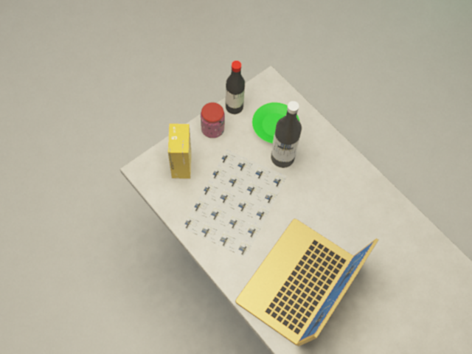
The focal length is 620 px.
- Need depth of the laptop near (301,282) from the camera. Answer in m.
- approximately 1.77 m
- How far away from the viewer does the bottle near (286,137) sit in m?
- approximately 1.77 m
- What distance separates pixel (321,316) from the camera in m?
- approximately 1.61 m
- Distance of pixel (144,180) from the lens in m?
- approximately 1.91 m
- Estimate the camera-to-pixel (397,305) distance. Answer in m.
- approximately 1.76 m
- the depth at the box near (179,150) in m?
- approximately 1.76 m
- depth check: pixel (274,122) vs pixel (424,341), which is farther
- pixel (274,122)
